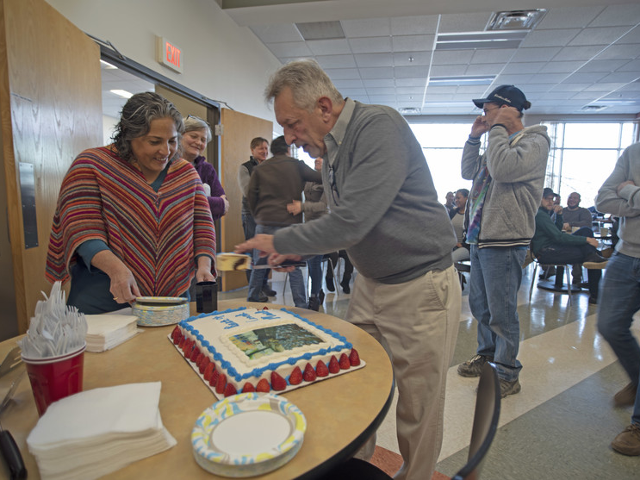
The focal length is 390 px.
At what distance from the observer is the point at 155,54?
3295 mm

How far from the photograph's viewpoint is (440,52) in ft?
18.9

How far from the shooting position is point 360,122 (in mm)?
1076

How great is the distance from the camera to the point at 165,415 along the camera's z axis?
674mm

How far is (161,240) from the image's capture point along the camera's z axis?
51.5 inches

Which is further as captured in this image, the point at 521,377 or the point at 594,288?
the point at 594,288

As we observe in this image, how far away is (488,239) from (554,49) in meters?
5.16

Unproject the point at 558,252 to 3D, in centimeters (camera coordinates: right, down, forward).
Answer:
(243, 12, 383)

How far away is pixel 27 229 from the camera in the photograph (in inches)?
75.5

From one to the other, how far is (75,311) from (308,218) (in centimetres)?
247

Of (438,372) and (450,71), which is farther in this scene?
(450,71)

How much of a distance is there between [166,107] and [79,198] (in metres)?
0.41

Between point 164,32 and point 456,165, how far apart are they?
865cm

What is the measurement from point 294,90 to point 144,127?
53cm

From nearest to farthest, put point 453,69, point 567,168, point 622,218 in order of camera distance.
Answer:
1. point 622,218
2. point 453,69
3. point 567,168

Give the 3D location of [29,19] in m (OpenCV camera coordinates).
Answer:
(-1.44, -1.10, 1.97)

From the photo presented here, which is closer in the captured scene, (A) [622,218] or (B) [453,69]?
(A) [622,218]

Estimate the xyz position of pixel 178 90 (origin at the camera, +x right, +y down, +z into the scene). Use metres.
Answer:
(-1.32, -1.41, 3.67)

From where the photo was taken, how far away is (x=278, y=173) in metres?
3.01

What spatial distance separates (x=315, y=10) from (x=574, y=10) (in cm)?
303

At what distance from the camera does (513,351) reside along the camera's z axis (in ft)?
6.57

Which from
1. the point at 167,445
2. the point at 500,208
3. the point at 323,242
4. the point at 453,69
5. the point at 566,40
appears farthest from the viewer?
the point at 453,69

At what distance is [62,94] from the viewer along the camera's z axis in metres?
2.28
